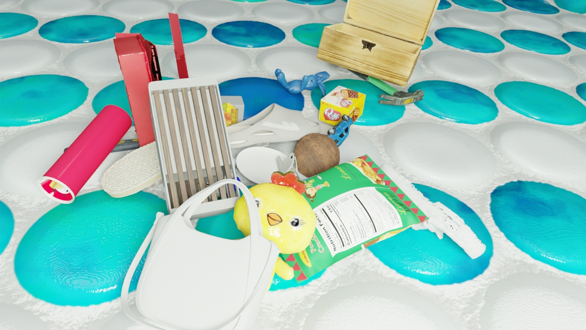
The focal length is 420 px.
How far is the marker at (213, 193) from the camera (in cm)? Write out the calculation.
Edge pixels: (181, 199), (234, 203)
Physical span across the line of sight ≈ 10.4 cm
Span in the image = sqrt((234 - 181)^2 + (203 - 199)^2) = 53 px
Depth = focal length * physical span / span in the image = 420 * 10.4 / 53 = 82.4 cm
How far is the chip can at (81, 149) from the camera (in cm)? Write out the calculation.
Edge pixels: (125, 111), (50, 197)
Physical span across the line of sight ≈ 22.9 cm
Span in the image = sqrt((125 - 50)^2 + (197 - 111)^2) = 114 px
Depth = focal length * physical span / span in the image = 420 * 22.9 / 114 = 84.4 cm
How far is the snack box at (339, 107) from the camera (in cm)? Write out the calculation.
Edge pixels: (319, 104), (364, 104)
Physical span across the line of sight ≈ 11.6 cm
Span in the image = 364 - 319 = 45 px
Depth = focal length * physical span / span in the image = 420 * 11.6 / 45 = 108.3 cm
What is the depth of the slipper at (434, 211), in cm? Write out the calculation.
Edge pixels: (387, 175), (485, 245)
Physical span across the line of sight ≈ 22.7 cm
Span in the image = sqrt((485 - 387)^2 + (245 - 175)^2) = 120 px
Depth = focal length * physical span / span in the image = 420 * 22.7 / 120 = 79.5 cm
